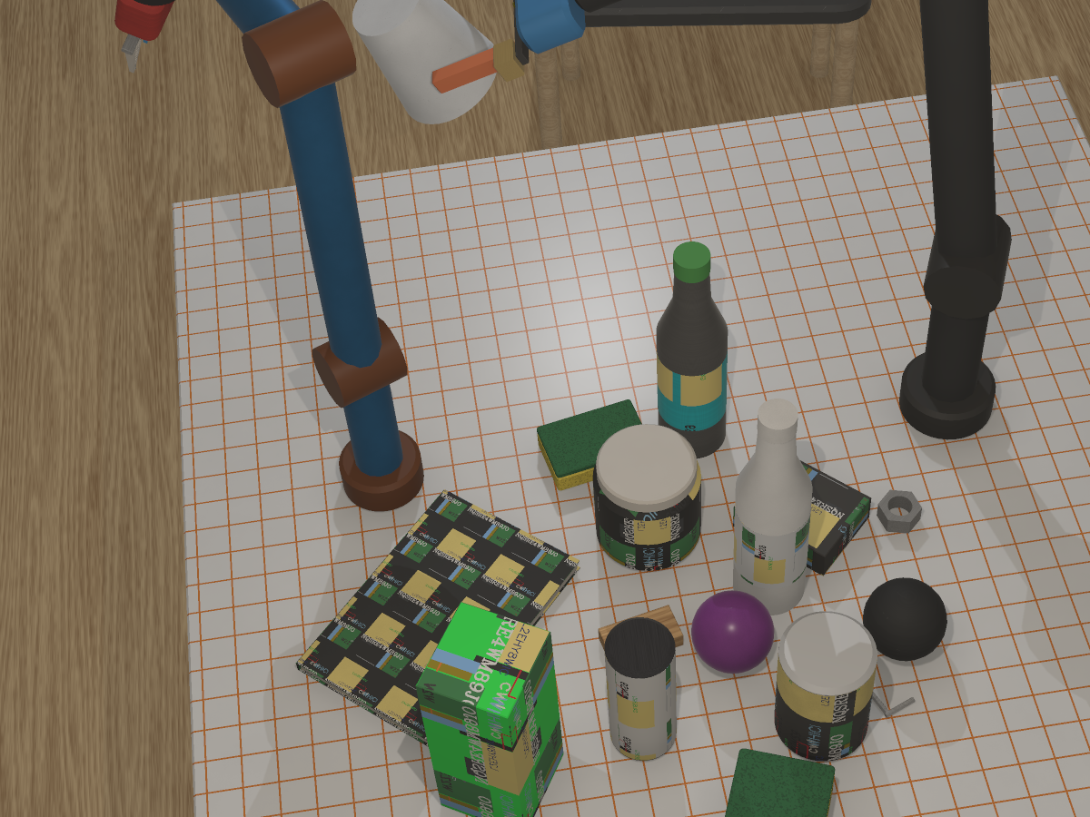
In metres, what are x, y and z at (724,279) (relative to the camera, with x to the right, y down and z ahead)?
(0.170, -0.123, 1.870)

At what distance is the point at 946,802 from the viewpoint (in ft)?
4.981

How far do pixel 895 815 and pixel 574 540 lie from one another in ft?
1.187

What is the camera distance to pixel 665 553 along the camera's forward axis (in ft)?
5.392

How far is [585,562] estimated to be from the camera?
1677 millimetres

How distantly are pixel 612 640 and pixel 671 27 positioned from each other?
181.1 centimetres

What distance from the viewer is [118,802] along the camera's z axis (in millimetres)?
2304

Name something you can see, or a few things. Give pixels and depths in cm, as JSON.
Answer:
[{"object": "bottle", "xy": [773, 513], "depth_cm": 152.3}, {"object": "box", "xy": [491, 714], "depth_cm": 138.4}]

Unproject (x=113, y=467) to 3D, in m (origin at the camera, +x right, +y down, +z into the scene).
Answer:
(-0.572, 0.079, 2.616)

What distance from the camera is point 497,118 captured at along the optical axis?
2.994 metres

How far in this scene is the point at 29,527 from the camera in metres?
2.562

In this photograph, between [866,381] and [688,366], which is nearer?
[688,366]

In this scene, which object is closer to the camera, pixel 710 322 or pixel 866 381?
pixel 710 322

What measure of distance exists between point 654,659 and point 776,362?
43.3cm

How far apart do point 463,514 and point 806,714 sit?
0.368 m

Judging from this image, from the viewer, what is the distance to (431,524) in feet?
5.568

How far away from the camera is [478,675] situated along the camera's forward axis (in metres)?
1.401

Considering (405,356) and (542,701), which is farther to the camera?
(405,356)
